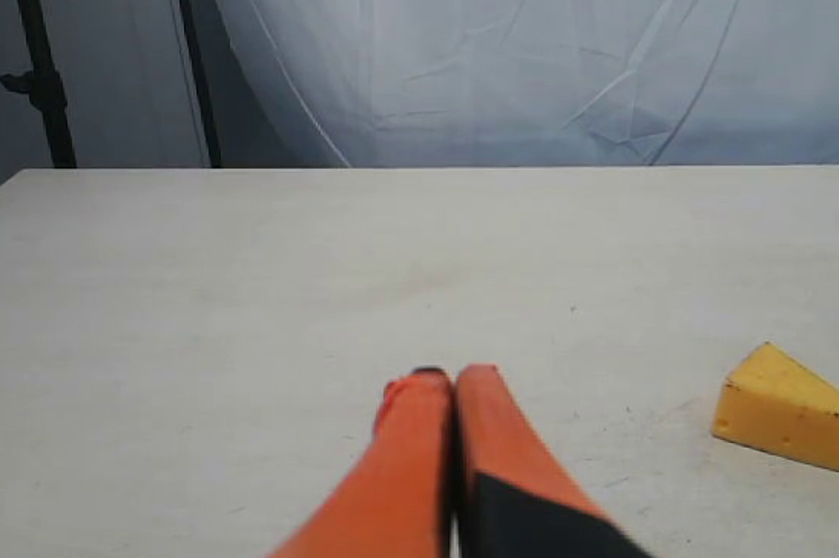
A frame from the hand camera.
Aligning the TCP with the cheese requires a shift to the right.
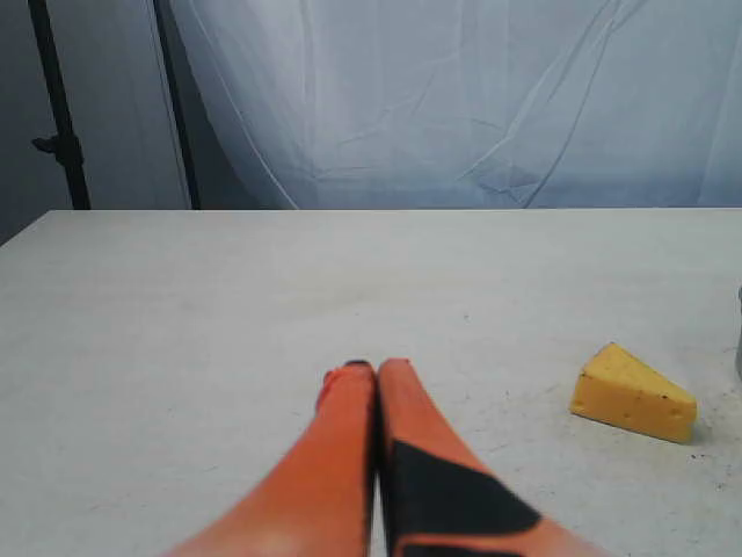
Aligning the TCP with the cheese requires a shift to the right.
